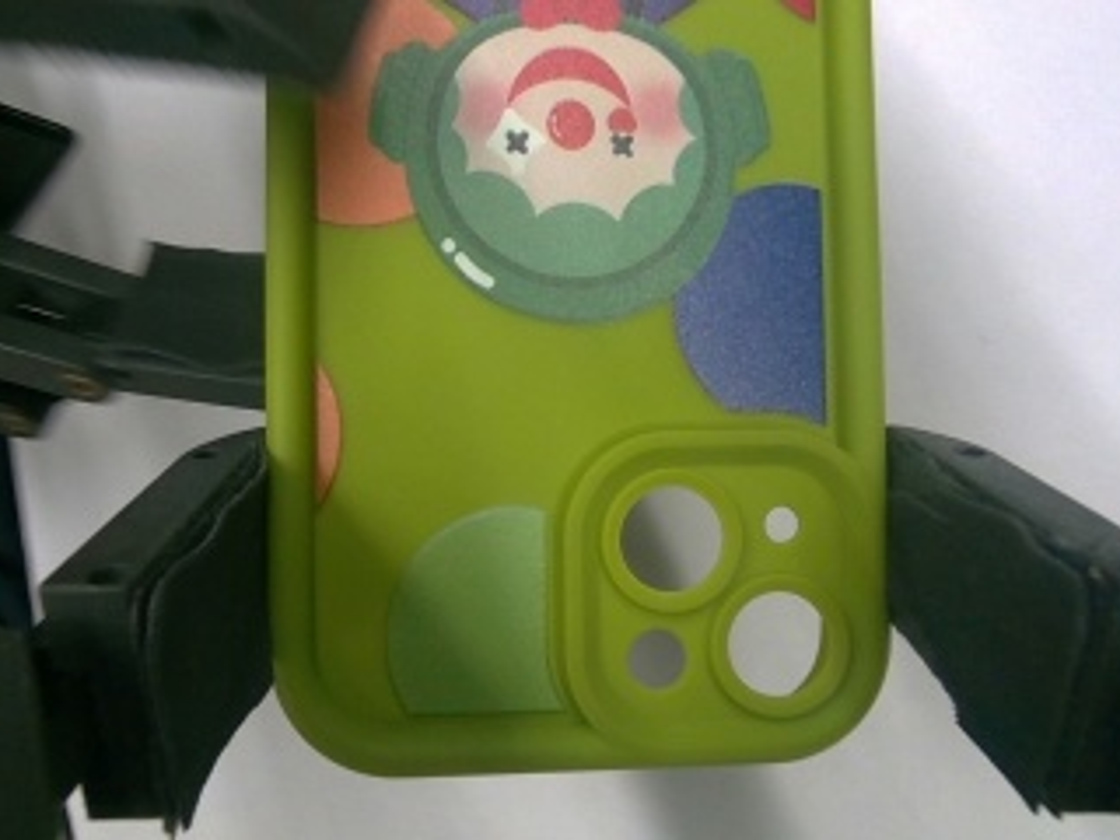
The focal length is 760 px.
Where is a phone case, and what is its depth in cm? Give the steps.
Location: (579, 428)
Edge pixels: (272, 388), (881, 381)
Apparent span = √((881 - 272)² + (388 - 381)²) = 609 px
Physical span ≈ 6.5 cm
Depth = focal length × physical span / apparent span = 760 × 6.5 / 609 = 8.1 cm
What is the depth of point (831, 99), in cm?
8.2
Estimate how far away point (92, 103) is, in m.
0.24
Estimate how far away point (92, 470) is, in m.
0.20
